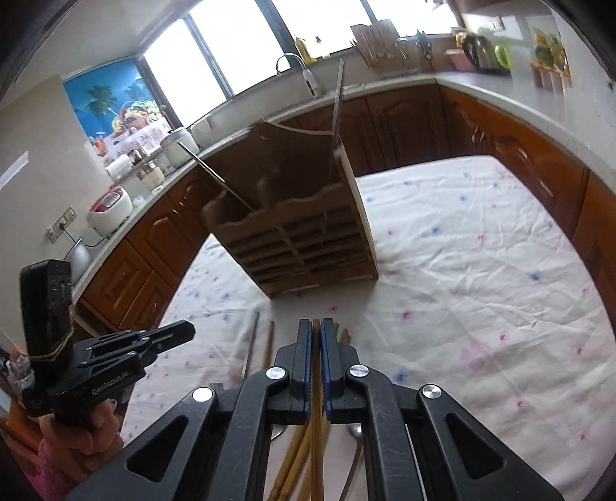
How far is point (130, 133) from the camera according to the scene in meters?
1.21

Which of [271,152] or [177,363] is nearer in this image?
[271,152]

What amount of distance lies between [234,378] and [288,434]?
85 mm

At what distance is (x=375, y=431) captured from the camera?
4.8cm

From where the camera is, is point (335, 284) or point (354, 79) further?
point (354, 79)

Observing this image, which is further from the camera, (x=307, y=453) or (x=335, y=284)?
(x=335, y=284)

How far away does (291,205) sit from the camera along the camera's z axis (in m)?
0.18

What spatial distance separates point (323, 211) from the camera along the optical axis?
0.18 metres

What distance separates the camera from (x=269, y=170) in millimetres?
218

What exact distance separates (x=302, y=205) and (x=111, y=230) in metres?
1.20

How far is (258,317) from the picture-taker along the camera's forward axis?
0.26 m

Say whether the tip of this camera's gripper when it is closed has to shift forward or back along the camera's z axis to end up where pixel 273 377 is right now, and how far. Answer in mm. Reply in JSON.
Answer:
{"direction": "back", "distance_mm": 58}

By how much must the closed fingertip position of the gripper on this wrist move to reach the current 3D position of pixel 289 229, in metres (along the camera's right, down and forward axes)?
(-0.021, -0.066, 0.071)

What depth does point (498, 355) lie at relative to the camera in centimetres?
12.8

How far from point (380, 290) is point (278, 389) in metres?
0.17

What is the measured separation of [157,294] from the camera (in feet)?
3.04

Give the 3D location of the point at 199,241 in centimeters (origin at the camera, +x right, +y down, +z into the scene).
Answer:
(-62.2, -12.5, 119.6)

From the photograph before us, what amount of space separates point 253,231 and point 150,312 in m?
0.99

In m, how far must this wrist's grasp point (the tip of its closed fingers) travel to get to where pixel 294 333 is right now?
0.10

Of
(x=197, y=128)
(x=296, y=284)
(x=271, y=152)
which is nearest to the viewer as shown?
(x=271, y=152)

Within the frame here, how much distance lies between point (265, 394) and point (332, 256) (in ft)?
0.55

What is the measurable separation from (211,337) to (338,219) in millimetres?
209

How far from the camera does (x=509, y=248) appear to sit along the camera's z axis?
0.18 m

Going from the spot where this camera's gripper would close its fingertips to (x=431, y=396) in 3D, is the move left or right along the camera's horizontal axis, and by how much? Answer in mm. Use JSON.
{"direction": "right", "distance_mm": 36}

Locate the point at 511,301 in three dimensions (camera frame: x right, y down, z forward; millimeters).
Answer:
(171, 32, 148)

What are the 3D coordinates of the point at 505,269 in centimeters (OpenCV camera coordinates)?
(18.3, 0.5, 16.9)

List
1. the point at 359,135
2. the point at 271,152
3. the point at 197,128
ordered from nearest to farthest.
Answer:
the point at 271,152, the point at 359,135, the point at 197,128
